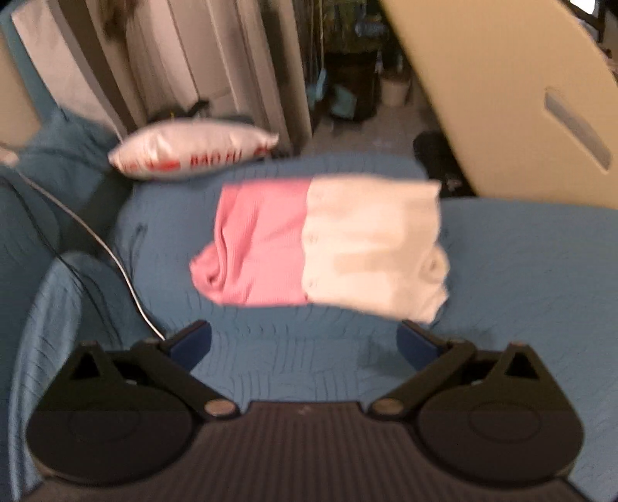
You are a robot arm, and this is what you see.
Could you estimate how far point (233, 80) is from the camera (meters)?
0.886

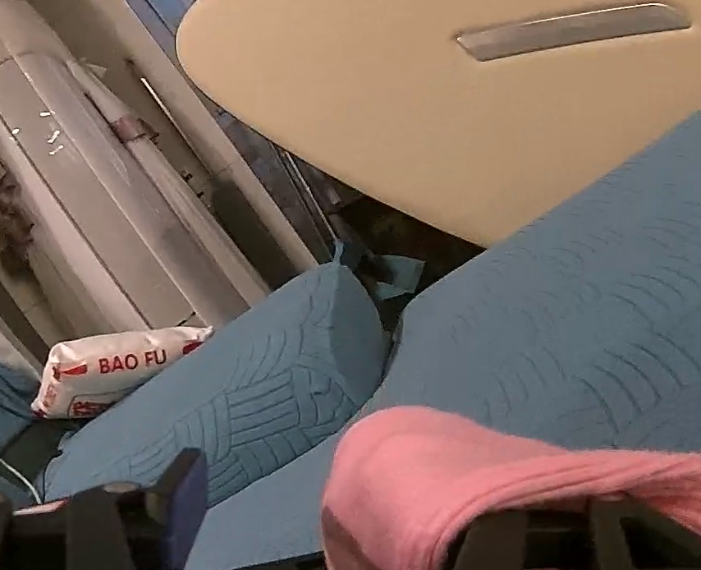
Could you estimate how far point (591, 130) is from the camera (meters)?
0.860

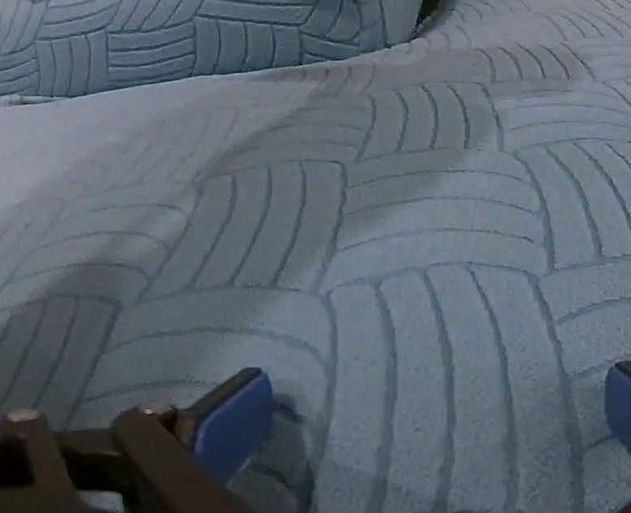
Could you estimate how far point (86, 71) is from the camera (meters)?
0.460

